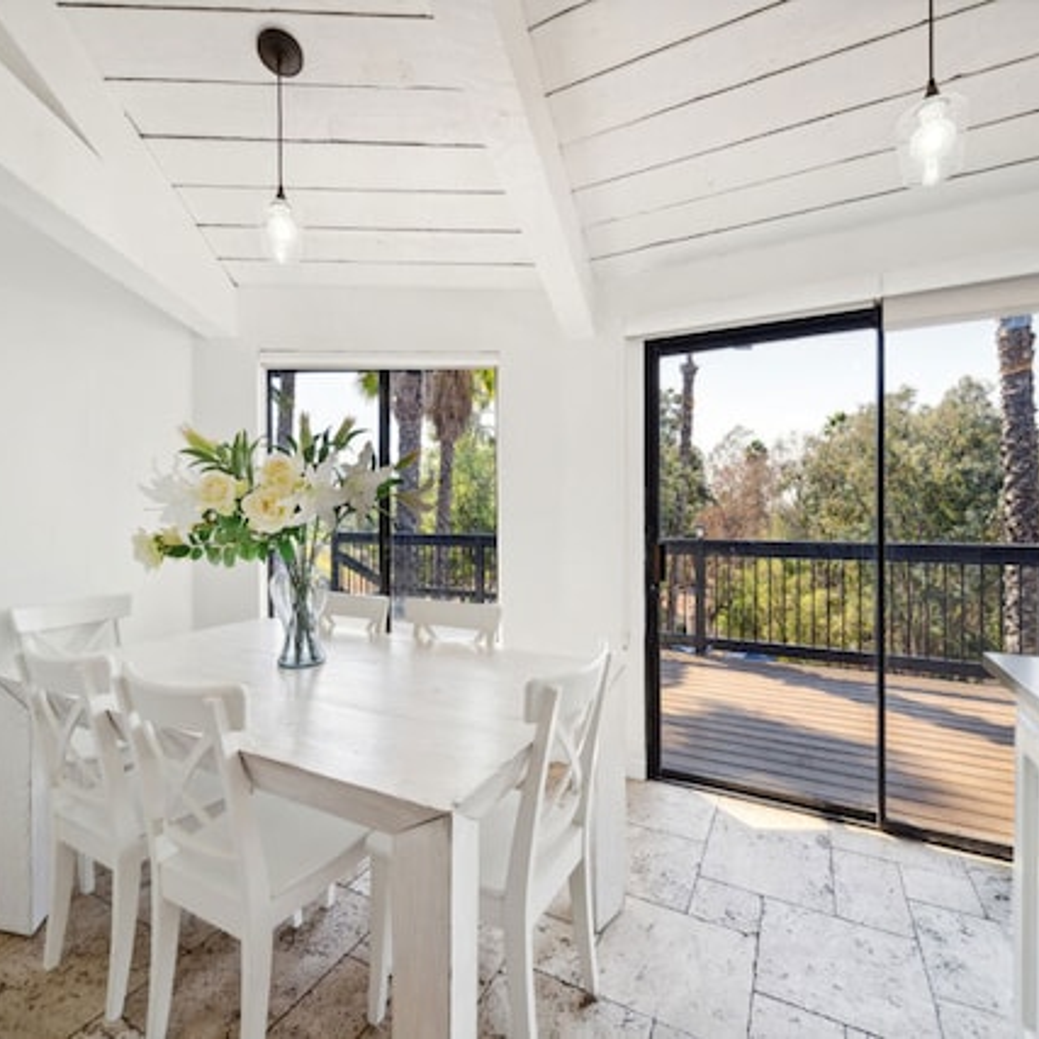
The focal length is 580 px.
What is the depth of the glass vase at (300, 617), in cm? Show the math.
Endpoints: (290, 551), (300, 670)
Actual size ≈ 37.3 cm
Size in pixels = √((300 - 290)² + (670 - 551)²) = 119 px
Distance from the camera = focal length · actual size / size in pixels = 580 · 37.3 / 119 = 181.8 cm
